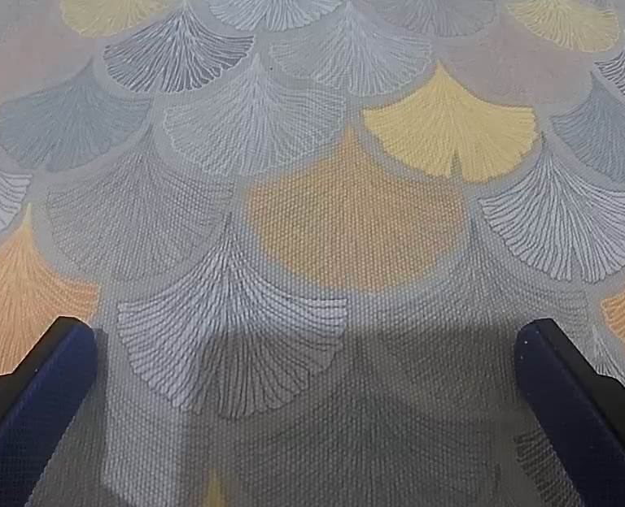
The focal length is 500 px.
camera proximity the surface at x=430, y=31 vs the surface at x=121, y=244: surface at x=121, y=244
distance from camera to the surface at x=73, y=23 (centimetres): 16.8
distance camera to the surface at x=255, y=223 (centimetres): 13.0
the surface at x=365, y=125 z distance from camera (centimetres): 14.6
